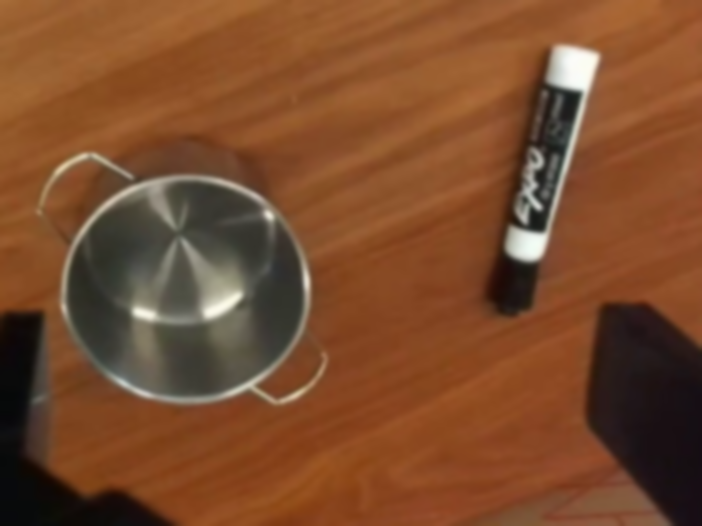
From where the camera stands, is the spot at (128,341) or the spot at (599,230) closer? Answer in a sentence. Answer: When the spot at (128,341) and the spot at (599,230) are compared by distance to the camera, the closer is the spot at (128,341).
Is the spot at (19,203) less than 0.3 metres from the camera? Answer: no
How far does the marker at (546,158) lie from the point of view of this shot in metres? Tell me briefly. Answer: The depth of the marker at (546,158) is 0.462 metres.
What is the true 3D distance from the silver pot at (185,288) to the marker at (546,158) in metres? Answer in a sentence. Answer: As the crow flies, the silver pot at (185,288) to the marker at (546,158) is 0.168 metres.
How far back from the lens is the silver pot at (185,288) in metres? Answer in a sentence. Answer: Looking through the camera, the silver pot at (185,288) is about 0.455 metres away.
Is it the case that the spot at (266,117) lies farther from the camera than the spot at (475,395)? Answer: no
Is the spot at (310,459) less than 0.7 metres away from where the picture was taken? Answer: yes
